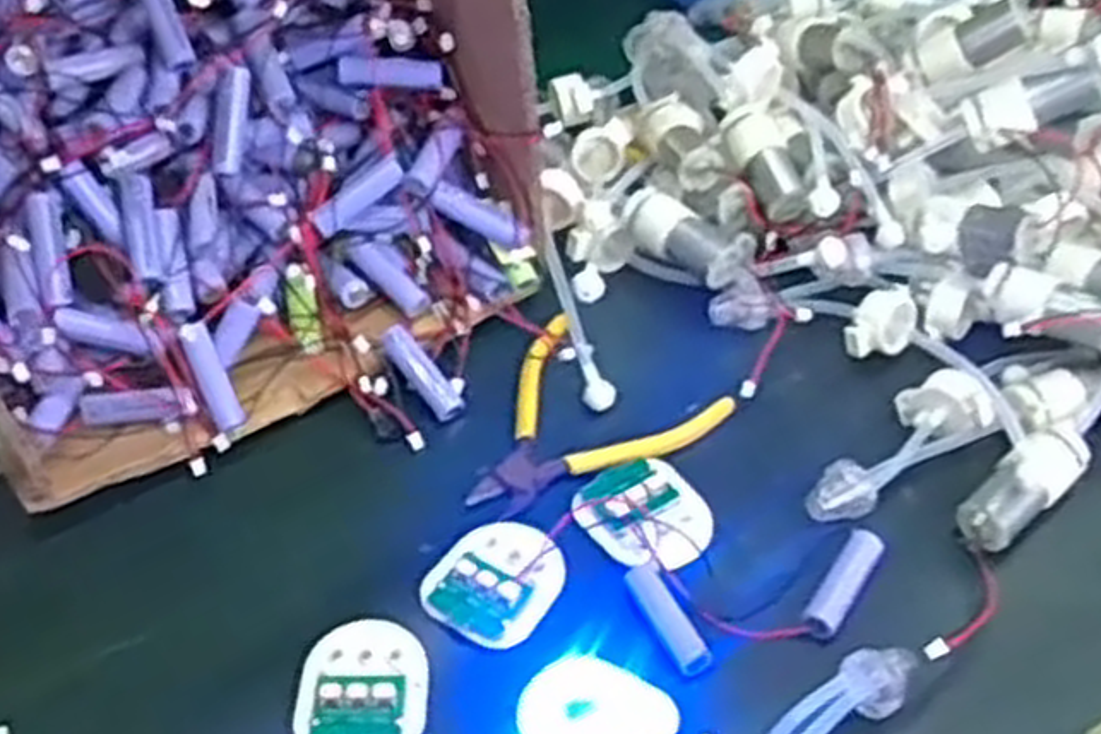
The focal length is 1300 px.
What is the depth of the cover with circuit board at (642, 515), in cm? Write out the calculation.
Edges: (600, 473), (691, 564)
Actual size parallel to the image plane ~ 5.5 cm
Apparent size = sqrt((691 - 600)**2 + (564 - 473)**2) = 129 px
Distance from the camera = focal length * actual size / apparent size = 1300 * 5.5 / 129 = 55.4 cm
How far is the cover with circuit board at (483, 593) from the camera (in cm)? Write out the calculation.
Edges: (535, 527), (454, 633)
Actual size parallel to the image plane ~ 5.6 cm
Apparent size = sqrt((535 - 454)**2 + (633 - 527)**2) = 133 px
Distance from the camera = focal length * actual size / apparent size = 1300 * 5.6 / 133 = 54.7 cm
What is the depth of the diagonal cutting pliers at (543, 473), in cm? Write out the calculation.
Edges: (534, 340), (722, 425)
Actual size parallel to the image plane ~ 9.3 cm
Apparent size = sqrt((722 - 534)**2 + (425 - 340)**2) = 206 px
Distance from the camera = focal length * actual size / apparent size = 1300 * 9.3 / 206 = 58.7 cm
